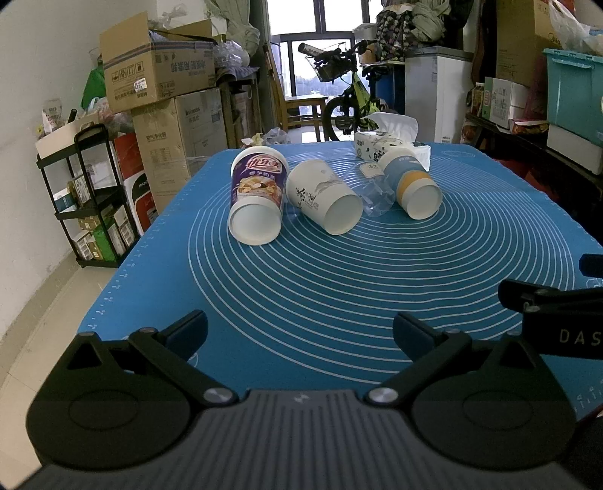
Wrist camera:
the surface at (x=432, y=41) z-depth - 1.39 metres
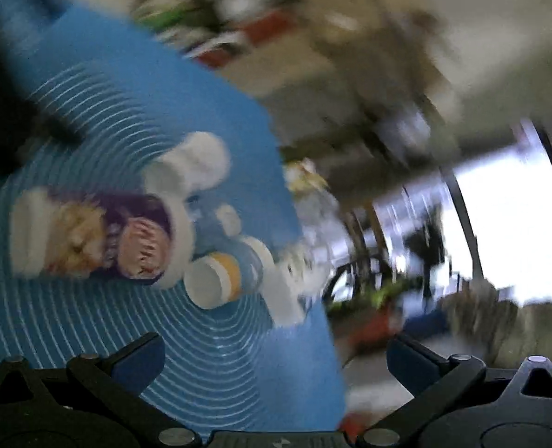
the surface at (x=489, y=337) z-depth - 1.69 metres
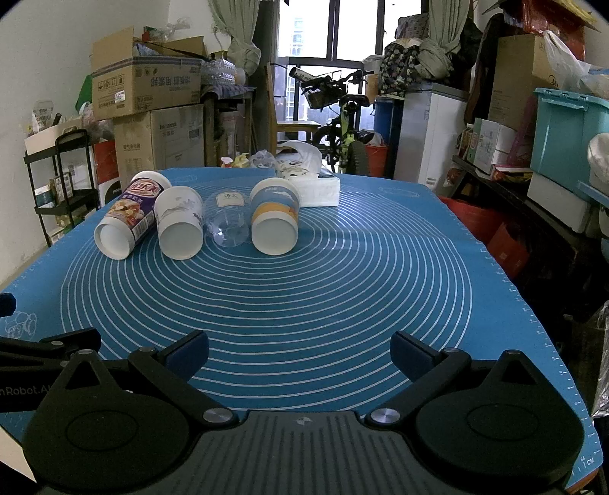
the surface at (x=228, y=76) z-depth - 1.23 metres
